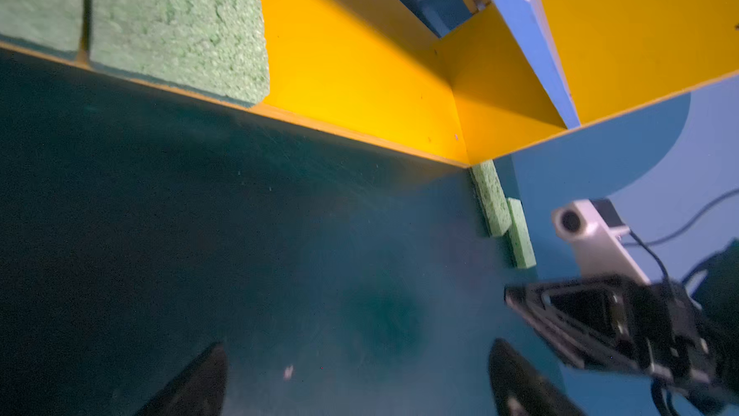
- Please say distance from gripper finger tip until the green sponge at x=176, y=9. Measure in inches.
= 5.6
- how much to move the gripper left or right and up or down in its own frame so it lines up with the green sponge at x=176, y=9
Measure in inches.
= left 2.9 / up 3.8
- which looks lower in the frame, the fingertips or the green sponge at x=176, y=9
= the fingertips
